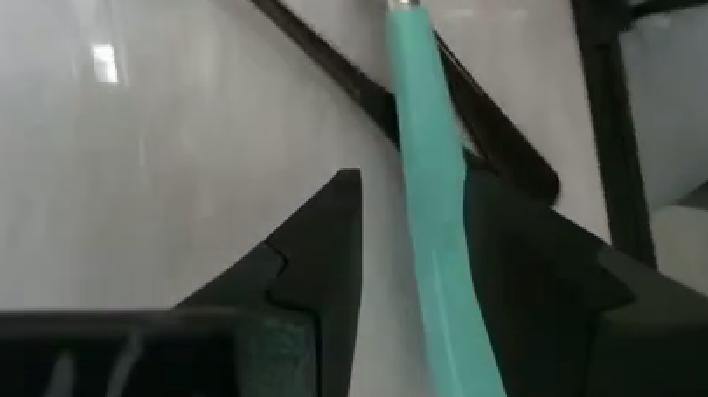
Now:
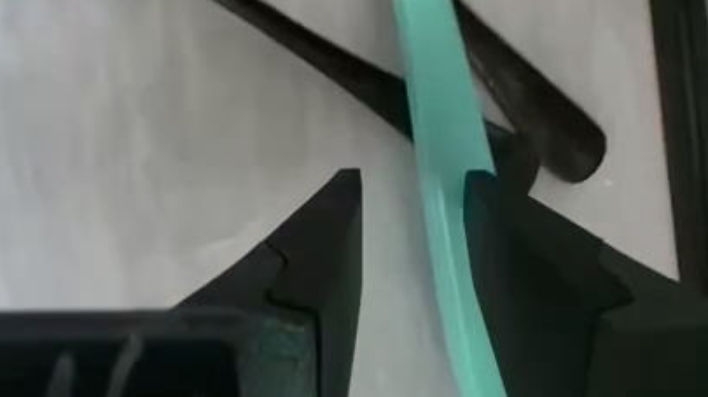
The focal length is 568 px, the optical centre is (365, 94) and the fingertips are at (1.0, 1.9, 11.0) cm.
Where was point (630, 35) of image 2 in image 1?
[572, 105]
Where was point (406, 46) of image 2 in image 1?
[397, 60]
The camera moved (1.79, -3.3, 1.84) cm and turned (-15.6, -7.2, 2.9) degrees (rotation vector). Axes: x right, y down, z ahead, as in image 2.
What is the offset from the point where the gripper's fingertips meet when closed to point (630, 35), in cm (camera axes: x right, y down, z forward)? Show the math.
In image 1: (572, 105)
Lens distortion: small
With the camera's turn undone = (572, 105) rotated by (15.6, 7.2, -2.9) degrees = (663, -71)
Parallax in y = -71 − 35 = -106 px
Pixels from centre = -71 − 94 = -165 px
Depth = (focal length × move down − pixels from centre × move ahead) / parallax = (568 × (-3.3) − (-165) × 1.84) / (-106) = (-1874.4 − (-303.6)) / (-106) = -1570.8 / (-106) = 14.8 cm
Right of the camera = (x − centre x) × depth / focal length = (630 − 365) × 14.8 / 568 = 6.9 cm
Down from the camera = (y − centre y) × depth / focal length = (35 − 94) × 14.8 / 568 = -1.5 cm
Offset = (right, down, depth) − fingertips = (6.9, -1.5, 14.8) − (1.0, 1.9, 11.0) = (5.9, -3.4, 3.8) cm
Between the fingers? no
